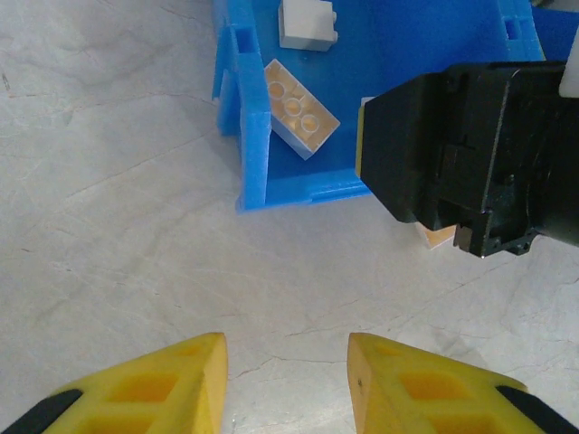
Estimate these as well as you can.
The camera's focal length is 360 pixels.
Prompt: In the wrist view, how should the gripper be shifted to sit in line with the blue bin at (393, 41)? Reply in plain English.
Response: 8 cm to the right and 8 cm up, roughly.

Prompt: With 10 cm more along my pointing direction, would I still be short of the blue bin at (393, 41)? Write 1 for yes and 0 for no.
Response: 1

